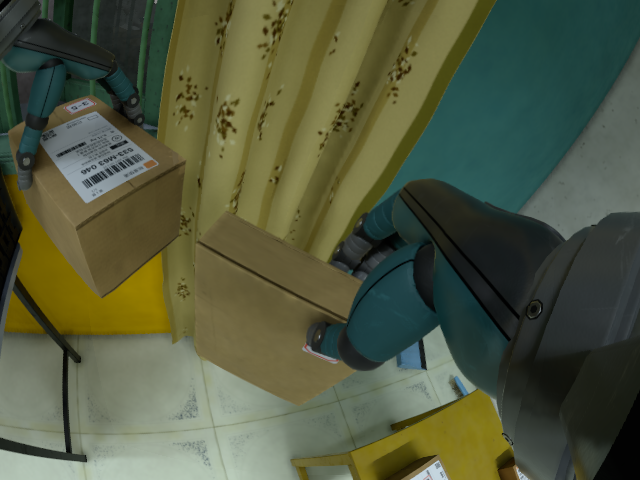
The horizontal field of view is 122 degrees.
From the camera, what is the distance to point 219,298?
0.191 metres

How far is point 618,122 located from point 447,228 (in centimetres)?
164.3

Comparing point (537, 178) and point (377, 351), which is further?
point (537, 178)

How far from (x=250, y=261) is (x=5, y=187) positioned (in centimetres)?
76.4

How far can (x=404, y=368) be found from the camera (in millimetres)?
1545

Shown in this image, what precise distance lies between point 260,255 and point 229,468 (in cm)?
123.5

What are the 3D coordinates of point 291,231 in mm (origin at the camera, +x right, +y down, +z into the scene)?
(-84, -25, 878)

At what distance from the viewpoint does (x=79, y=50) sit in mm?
146

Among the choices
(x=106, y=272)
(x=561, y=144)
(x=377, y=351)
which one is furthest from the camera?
(x=561, y=144)

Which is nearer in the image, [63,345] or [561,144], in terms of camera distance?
[63,345]

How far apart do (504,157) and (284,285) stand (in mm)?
1166

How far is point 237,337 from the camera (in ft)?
0.730

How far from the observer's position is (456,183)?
1026 millimetres

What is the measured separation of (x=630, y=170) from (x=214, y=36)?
1639 millimetres

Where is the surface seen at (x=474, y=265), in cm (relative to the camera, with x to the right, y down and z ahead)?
(3.7, 0.6, 6.5)

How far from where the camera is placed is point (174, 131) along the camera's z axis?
20.29 inches

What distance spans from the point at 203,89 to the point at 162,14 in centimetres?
21.9

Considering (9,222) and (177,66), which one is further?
(9,222)

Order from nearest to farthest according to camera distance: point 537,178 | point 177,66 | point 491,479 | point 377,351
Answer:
point 377,351 < point 177,66 < point 491,479 < point 537,178

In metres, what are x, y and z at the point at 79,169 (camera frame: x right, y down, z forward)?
(-0.201, -0.059, 0.189)

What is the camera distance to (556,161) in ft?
3.749

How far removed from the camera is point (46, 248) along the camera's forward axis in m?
0.635

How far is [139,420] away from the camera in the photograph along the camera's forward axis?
3.011ft
